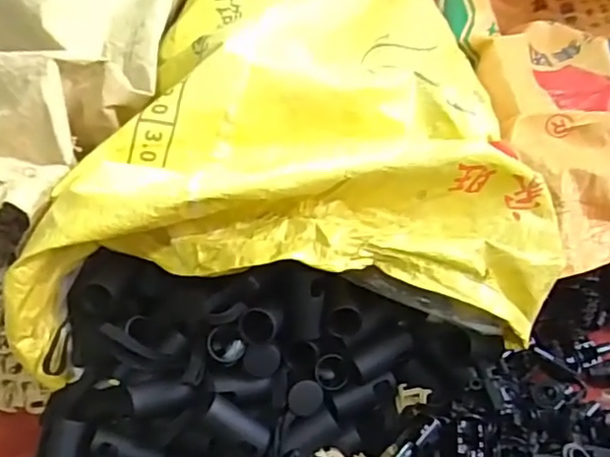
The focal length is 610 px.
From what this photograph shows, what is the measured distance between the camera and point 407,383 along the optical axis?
557 millimetres

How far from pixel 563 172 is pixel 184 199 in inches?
16.05

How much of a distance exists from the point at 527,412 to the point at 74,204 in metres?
0.421

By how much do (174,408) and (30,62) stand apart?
0.340 m

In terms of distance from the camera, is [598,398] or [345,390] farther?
[598,398]

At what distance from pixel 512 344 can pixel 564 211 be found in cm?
17.7

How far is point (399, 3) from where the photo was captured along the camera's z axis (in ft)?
2.620

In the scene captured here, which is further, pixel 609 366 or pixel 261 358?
pixel 609 366

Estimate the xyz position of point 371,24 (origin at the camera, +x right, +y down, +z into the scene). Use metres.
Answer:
(0.081, -0.238, 0.747)

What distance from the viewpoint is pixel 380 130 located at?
64.2cm

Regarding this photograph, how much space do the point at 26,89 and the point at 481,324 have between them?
17.98 inches

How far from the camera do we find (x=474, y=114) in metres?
0.686

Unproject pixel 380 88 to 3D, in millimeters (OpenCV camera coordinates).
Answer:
(79, -140, 640)

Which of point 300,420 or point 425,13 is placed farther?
point 425,13

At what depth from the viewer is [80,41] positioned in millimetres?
709

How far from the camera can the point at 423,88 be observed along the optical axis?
651 millimetres

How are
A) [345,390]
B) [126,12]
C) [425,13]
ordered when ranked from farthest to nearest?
[425,13], [126,12], [345,390]

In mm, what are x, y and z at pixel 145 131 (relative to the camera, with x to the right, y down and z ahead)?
(-140, -84, 567)

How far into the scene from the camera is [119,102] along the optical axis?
622 mm

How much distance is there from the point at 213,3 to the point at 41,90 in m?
0.298

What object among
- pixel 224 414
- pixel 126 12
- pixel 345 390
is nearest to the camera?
pixel 224 414

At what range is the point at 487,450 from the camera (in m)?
0.468

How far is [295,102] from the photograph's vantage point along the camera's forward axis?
604 millimetres
